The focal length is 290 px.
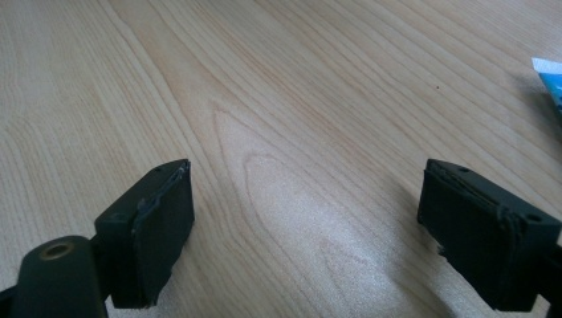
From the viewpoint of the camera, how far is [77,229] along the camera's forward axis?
0.102 m

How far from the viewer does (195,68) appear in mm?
138

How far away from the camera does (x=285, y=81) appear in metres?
0.134

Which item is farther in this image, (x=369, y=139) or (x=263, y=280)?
(x=369, y=139)

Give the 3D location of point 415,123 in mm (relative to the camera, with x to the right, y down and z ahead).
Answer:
(58, -15, 121)

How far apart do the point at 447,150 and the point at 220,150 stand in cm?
9.1

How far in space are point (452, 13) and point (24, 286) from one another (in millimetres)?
202

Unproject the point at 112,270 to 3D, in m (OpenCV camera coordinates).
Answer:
(-0.036, 0.024, 0.061)

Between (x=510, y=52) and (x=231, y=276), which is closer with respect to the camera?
(x=231, y=276)

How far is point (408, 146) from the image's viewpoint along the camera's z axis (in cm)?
11.6

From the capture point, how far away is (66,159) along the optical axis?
11.6 cm

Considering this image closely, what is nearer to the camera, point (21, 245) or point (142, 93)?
point (21, 245)

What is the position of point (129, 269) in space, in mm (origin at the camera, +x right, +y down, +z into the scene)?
(-32, 23, 60)

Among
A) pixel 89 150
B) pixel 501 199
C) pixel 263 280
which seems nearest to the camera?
pixel 501 199

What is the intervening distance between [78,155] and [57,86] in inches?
1.69

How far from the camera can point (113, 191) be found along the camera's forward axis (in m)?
0.109

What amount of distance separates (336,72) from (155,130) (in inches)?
3.37

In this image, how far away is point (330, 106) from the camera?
0.126 meters

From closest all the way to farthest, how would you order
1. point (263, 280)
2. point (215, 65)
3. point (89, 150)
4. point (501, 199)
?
point (501, 199) < point (263, 280) < point (89, 150) < point (215, 65)

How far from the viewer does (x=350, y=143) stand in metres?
0.117

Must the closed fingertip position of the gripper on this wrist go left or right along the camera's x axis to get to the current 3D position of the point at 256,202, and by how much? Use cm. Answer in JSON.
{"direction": "left", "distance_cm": 1.8}

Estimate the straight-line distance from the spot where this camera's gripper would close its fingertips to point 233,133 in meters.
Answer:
0.035

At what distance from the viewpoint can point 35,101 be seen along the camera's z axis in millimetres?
130

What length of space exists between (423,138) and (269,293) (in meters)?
0.085

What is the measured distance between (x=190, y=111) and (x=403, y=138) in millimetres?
91

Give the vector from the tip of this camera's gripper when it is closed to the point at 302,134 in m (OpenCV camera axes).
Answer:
(0.001, -0.019, 0.007)

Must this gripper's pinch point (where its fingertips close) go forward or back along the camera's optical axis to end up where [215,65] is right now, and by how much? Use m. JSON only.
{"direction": "forward", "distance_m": 0.027}
